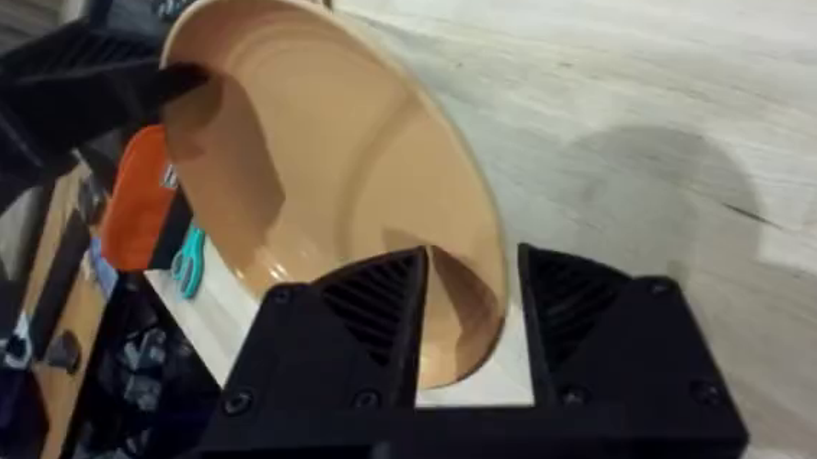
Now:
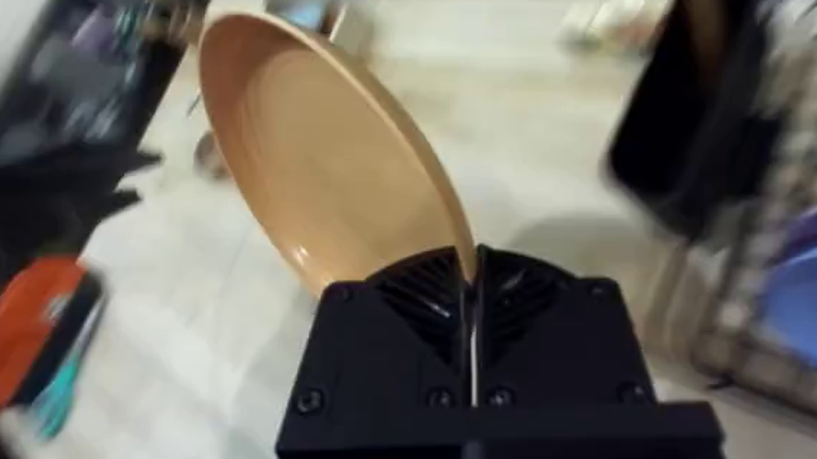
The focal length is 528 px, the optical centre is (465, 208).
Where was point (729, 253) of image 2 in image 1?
out of view
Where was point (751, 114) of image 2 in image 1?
out of view
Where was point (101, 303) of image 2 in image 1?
hidden
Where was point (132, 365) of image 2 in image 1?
hidden
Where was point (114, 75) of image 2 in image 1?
out of view
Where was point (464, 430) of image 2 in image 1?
on the gripper
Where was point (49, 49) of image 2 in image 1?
out of view
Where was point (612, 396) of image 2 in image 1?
on the gripper
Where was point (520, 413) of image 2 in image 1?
on the gripper
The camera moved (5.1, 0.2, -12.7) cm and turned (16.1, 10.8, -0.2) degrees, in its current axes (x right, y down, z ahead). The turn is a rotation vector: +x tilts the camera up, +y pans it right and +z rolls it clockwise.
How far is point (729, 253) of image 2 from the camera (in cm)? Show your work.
Same point in image 1: out of view, so can't triangulate
Estimated depth ≈ 40.1 cm
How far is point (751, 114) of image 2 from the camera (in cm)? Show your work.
Same point in image 1: out of view, so can't triangulate
Estimated depth ≈ 37.2 cm
